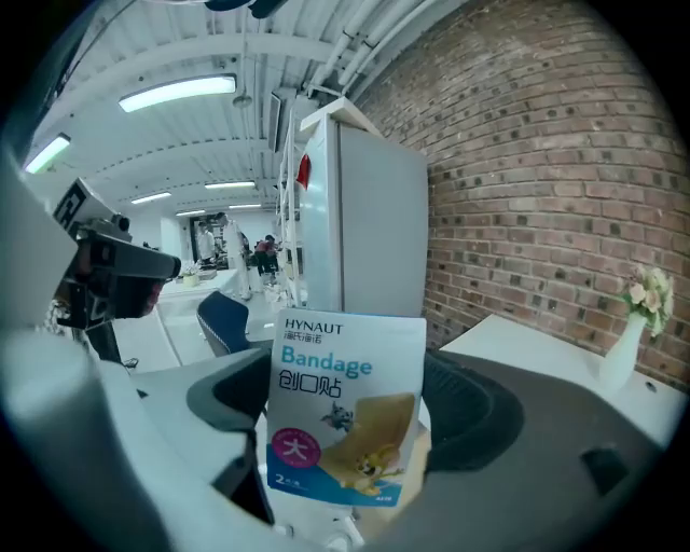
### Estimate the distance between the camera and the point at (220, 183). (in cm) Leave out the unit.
287.8

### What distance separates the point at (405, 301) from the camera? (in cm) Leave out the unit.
77.1

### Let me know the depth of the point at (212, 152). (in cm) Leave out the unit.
191.5

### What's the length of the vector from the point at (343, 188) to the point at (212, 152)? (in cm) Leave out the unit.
316.2

